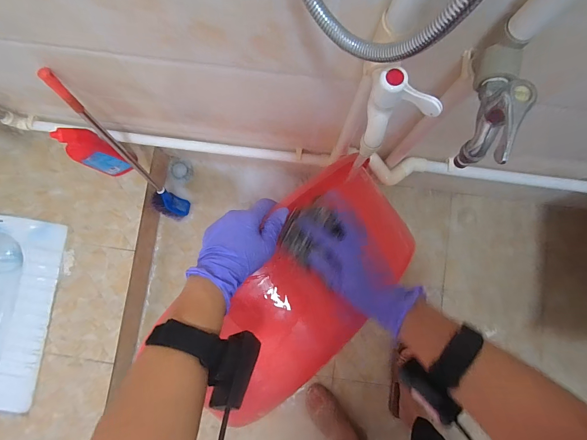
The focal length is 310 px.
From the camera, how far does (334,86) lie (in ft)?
1.466

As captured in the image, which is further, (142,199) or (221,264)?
(142,199)

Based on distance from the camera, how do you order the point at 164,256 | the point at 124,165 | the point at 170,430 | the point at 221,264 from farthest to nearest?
the point at 164,256 → the point at 124,165 → the point at 221,264 → the point at 170,430

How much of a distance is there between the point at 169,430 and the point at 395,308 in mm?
240

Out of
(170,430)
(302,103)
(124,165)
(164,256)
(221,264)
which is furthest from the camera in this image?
(164,256)

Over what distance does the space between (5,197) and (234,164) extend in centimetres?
61.9

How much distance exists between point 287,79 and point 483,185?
0.732 metres

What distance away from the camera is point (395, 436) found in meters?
0.874

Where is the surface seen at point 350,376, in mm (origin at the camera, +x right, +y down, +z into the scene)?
(165, 456, 900)

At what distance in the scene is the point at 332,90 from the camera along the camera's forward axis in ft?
1.513

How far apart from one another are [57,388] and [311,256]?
0.843m

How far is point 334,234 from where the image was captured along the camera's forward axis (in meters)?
0.383

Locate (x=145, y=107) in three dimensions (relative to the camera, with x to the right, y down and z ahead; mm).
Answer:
(-324, -244, 672)

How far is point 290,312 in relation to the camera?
1.303 feet

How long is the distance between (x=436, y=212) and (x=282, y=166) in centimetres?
48.3

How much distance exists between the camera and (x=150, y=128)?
0.732 metres

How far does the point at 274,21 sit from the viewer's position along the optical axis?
0.340 m

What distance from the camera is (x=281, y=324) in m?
0.397

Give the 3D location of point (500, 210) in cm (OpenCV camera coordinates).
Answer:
(61.6, -2.9, 92.0)

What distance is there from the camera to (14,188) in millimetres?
842

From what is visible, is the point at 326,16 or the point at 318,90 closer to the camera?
the point at 326,16

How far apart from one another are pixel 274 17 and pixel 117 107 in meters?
0.501

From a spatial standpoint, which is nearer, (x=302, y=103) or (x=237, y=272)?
(x=237, y=272)
